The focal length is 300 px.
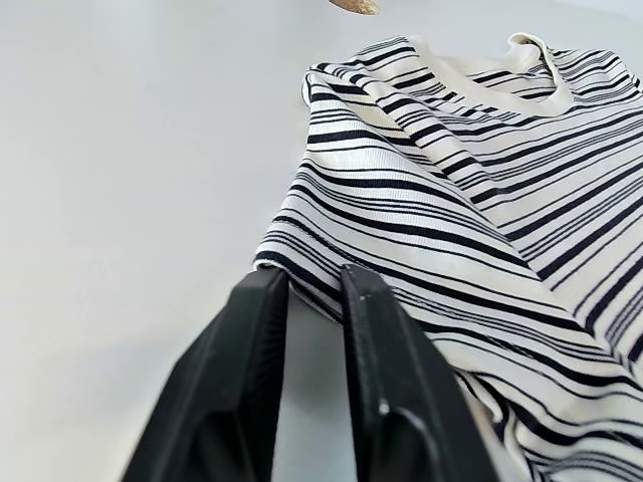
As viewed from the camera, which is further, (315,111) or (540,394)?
(315,111)

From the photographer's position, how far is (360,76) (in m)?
0.173

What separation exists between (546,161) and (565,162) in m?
0.012

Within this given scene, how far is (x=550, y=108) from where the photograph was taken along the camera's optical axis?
20.1cm

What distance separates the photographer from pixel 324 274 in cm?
9.8

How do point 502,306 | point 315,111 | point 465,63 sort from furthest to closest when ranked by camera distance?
point 465,63, point 315,111, point 502,306

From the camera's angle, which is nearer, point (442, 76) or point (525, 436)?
point (525, 436)

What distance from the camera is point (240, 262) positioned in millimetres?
107

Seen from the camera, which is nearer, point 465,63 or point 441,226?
point 441,226

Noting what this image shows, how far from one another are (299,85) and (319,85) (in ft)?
0.066

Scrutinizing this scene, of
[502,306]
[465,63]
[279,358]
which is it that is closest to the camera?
[279,358]

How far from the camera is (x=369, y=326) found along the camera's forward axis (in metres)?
0.064

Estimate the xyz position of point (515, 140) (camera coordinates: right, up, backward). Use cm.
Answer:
(11.1, 6.8, -17.6)

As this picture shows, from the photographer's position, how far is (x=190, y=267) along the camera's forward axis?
4.15 inches

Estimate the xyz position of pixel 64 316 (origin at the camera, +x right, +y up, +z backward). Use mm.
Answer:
(-78, -18, -92)

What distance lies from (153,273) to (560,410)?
0.429 feet

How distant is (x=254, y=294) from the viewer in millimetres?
72

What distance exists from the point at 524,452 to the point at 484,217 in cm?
8.1

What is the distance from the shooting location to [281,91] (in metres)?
0.172

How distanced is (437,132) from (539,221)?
6.5cm

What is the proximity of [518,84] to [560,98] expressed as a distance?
0.030 metres

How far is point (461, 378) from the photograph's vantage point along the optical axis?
0.087 m

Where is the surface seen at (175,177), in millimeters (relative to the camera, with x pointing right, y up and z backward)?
(-62, 33, -127)
